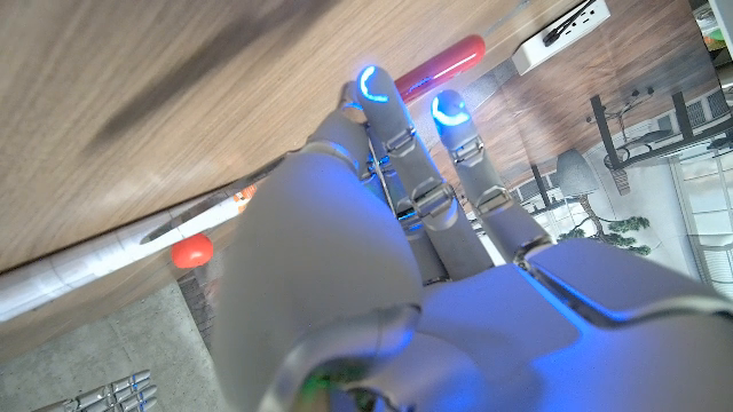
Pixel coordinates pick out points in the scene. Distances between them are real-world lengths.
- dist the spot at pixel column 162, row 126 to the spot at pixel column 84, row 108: 4.4cm.
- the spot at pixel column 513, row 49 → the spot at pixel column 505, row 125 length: 17.3cm.
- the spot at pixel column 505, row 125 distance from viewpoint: 66.5cm.
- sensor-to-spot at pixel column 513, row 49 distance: 53.7cm.
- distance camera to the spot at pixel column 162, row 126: 17.6cm.
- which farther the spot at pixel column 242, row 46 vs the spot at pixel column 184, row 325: The spot at pixel column 184, row 325.
